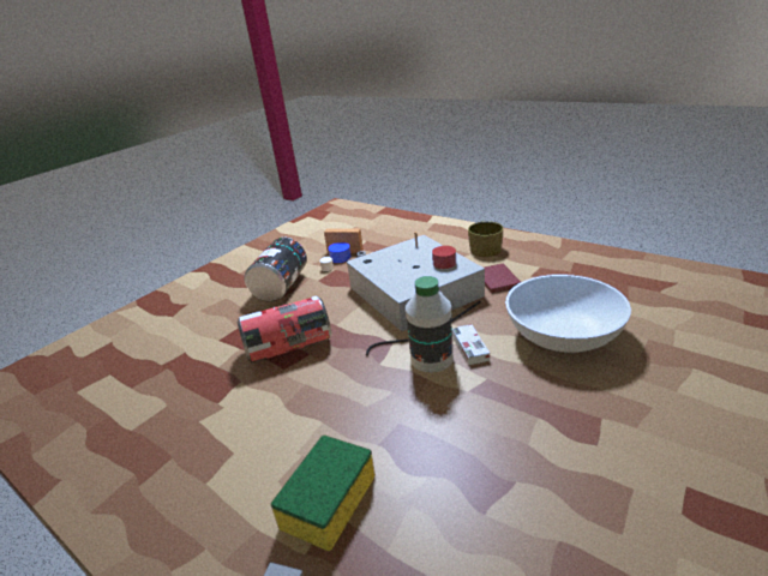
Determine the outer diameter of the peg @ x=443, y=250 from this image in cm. About 3.9 cm
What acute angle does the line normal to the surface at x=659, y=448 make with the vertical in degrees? About 0°
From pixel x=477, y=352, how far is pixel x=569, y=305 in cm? About 17.5 cm
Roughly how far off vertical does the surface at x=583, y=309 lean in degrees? About 51°
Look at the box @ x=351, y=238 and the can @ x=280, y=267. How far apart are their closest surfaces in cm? About 7.9 cm
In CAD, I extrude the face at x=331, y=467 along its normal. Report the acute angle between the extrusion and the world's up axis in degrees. About 0°
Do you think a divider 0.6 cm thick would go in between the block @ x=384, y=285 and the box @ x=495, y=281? Yes
